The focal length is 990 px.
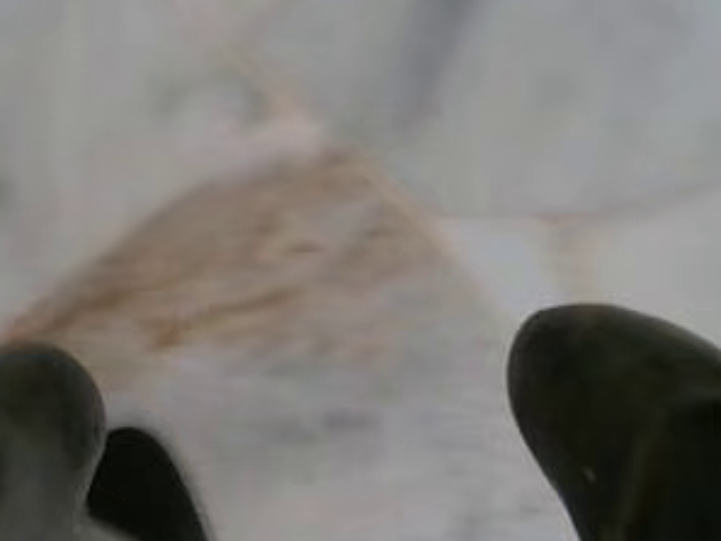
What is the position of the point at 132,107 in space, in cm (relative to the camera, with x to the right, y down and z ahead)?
(-15.3, -10.9, 65.6)

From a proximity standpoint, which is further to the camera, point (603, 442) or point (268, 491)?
point (268, 491)

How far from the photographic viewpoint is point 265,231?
0.652 metres

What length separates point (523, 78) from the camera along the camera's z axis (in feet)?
2.247

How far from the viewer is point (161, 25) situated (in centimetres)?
66.7

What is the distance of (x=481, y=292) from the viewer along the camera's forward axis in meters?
0.659

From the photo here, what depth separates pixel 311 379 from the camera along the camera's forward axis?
0.639 meters

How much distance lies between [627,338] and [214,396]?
0.556 metres

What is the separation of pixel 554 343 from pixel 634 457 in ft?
0.070

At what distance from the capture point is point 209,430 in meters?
0.628

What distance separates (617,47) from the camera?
0.695m

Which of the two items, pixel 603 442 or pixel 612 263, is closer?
pixel 603 442

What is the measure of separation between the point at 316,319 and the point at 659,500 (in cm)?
57.1

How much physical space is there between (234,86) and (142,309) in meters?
0.162

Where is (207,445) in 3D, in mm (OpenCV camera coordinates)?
(-99, 113, 626)

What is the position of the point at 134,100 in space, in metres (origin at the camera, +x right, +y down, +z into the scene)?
(-0.152, -0.114, 0.657)

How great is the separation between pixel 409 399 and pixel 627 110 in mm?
239

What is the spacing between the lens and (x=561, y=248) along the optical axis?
669mm

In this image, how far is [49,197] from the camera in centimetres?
64.2
